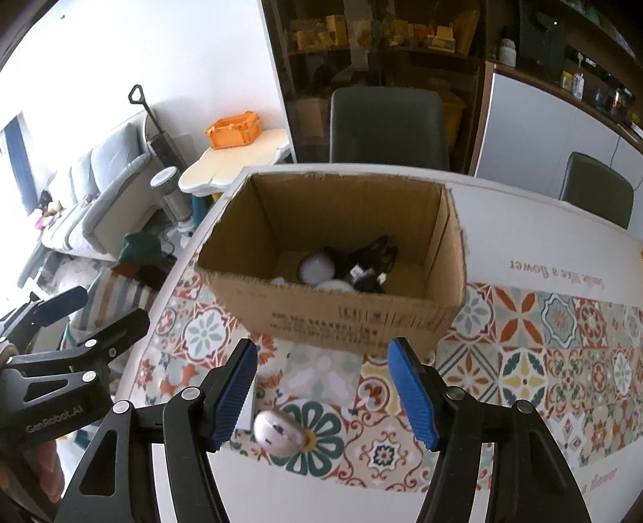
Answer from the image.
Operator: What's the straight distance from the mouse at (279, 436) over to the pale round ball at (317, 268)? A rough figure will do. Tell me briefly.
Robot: The distance is about 21 centimetres.
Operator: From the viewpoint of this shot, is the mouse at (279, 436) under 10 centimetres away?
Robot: No.
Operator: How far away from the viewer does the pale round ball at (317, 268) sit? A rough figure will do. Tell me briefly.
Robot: 33 centimetres.
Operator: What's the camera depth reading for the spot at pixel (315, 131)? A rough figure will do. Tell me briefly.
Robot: Maybe 114 centimetres.
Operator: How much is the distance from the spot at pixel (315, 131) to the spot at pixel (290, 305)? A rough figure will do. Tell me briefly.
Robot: Roughly 115 centimetres in a straight line.
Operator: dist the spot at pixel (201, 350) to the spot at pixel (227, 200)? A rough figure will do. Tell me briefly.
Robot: 35 centimetres
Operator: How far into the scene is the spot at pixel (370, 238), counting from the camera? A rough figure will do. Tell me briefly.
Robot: It's 33 centimetres away.
